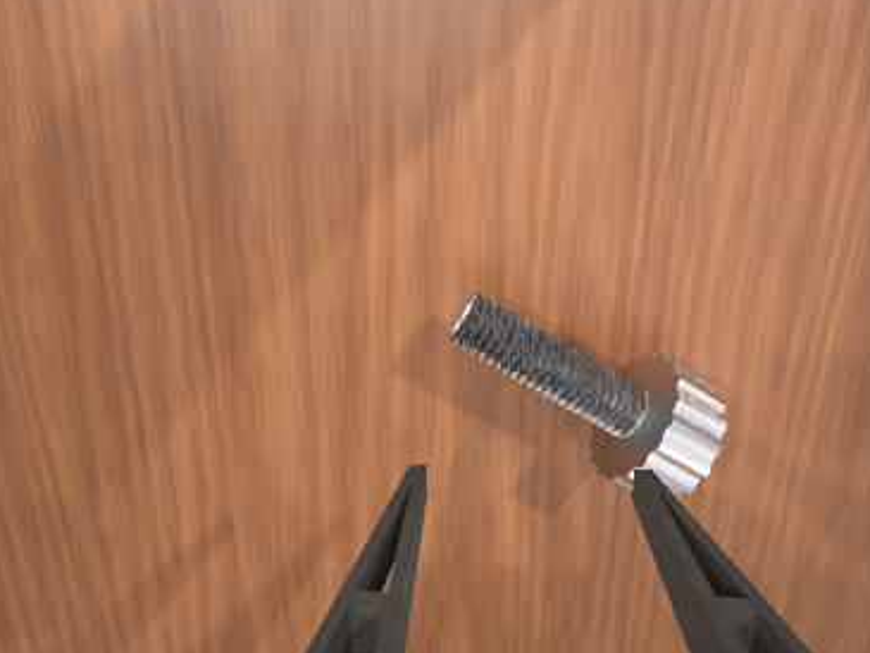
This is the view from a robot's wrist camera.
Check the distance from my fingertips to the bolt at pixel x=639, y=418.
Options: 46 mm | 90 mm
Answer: 90 mm
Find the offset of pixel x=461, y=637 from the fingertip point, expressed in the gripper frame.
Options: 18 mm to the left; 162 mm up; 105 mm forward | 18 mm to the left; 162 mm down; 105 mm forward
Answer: 18 mm to the left; 162 mm down; 105 mm forward
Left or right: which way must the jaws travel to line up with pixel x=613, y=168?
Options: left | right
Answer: right
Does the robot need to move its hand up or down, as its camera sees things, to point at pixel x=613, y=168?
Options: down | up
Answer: up
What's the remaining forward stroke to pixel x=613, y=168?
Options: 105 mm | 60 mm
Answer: 105 mm
